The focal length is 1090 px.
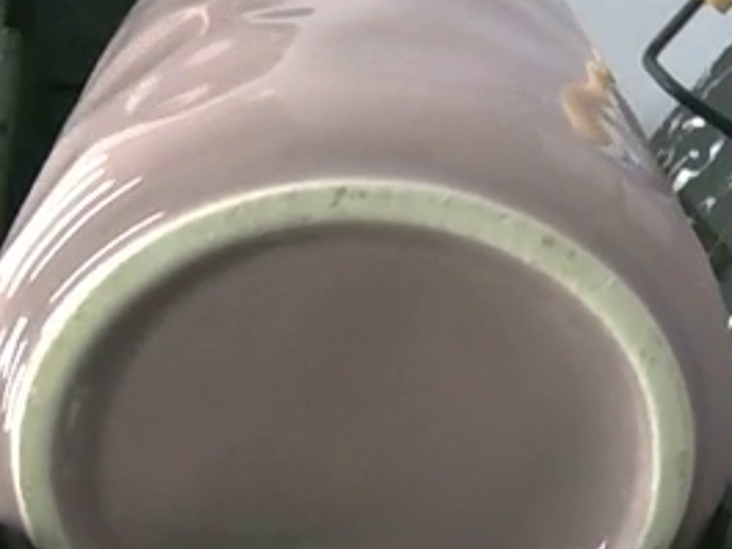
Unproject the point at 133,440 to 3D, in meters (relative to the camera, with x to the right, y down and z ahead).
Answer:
(-0.024, 0.017, 0.112)

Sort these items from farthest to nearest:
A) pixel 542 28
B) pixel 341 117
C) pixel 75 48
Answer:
pixel 75 48 > pixel 542 28 > pixel 341 117

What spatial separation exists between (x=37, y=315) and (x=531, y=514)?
55 mm

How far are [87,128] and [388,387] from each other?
4.3 centimetres

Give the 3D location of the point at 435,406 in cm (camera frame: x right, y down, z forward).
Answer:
(0.7, 1.4, 11.0)

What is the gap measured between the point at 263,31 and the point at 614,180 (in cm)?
4.0

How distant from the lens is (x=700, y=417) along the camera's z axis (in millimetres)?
108

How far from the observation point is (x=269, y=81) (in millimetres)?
106

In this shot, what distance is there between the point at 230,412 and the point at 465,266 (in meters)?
0.029

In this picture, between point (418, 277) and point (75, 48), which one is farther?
point (75, 48)

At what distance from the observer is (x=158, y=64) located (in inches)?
4.72

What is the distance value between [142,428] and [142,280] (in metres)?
0.019

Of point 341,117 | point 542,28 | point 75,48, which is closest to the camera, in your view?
point 341,117

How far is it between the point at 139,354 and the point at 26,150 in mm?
70

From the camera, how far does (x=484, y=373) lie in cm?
10.8

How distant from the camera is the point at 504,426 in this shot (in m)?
0.110

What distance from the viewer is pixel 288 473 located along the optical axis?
0.372 ft

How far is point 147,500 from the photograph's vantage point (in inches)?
4.52

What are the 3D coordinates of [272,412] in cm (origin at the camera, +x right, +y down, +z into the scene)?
(-1.0, 1.4, 11.1)

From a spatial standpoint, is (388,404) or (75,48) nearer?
(388,404)

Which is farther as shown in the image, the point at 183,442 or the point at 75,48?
the point at 75,48

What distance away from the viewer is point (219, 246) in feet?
0.329

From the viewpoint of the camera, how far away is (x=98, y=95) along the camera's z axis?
126 millimetres
